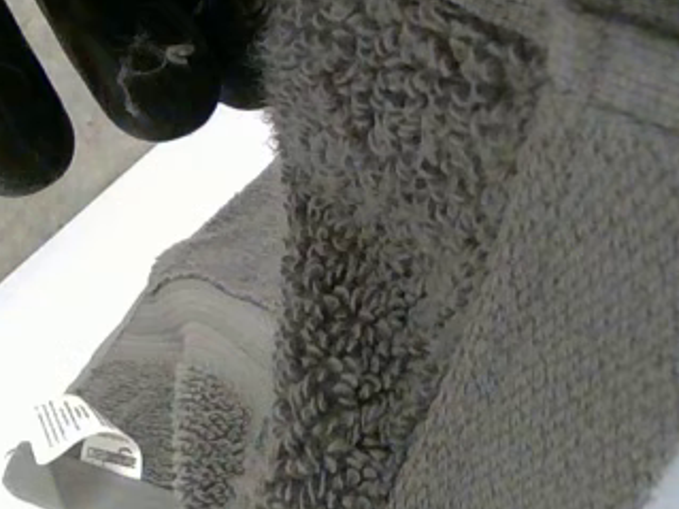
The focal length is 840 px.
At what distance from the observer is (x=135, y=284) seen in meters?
0.518

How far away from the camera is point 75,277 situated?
0.578m

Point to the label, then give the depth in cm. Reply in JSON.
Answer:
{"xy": [75, 437], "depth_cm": 27.5}

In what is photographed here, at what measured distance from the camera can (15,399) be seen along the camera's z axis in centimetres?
49.1

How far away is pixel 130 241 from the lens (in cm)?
57.2

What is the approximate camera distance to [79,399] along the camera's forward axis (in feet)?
0.955

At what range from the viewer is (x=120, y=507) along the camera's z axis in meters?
0.281
